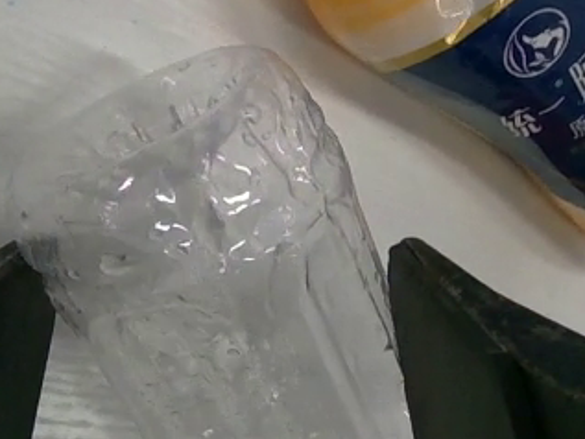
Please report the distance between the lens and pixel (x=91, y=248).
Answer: About 14.3 cm
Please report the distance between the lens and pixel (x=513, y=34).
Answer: About 16.2 cm
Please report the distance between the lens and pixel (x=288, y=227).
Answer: About 15.8 cm
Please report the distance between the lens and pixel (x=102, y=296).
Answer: About 14.9 cm
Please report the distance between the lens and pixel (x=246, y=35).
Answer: About 18.4 cm
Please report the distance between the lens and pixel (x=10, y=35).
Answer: About 15.1 cm
